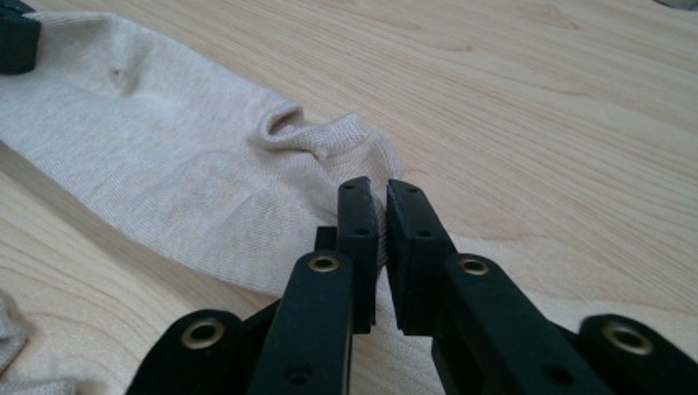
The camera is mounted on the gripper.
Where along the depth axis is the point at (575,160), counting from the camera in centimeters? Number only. 15.7
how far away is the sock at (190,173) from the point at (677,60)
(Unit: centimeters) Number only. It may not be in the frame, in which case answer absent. 26.5
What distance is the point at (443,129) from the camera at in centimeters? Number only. 16.5
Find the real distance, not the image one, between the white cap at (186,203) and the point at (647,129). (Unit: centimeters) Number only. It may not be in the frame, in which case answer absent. absent
